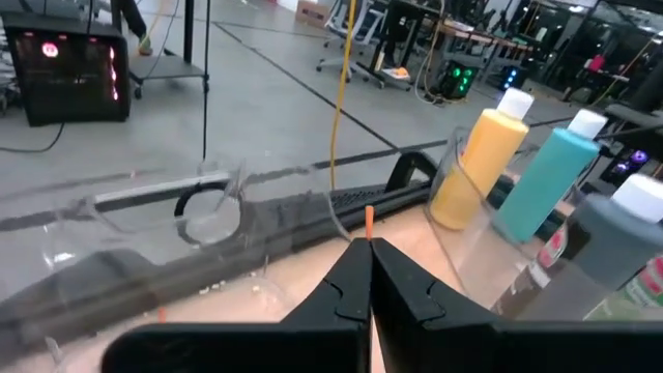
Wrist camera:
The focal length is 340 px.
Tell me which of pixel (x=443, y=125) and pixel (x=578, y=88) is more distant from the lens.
pixel (x=578, y=88)
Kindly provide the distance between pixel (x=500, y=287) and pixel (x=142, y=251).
0.9 feet
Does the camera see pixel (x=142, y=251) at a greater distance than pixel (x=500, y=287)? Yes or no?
no
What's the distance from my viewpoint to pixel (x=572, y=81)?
15.0 feet
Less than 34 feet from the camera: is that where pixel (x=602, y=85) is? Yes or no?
yes
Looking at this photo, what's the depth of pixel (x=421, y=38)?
13.2 feet
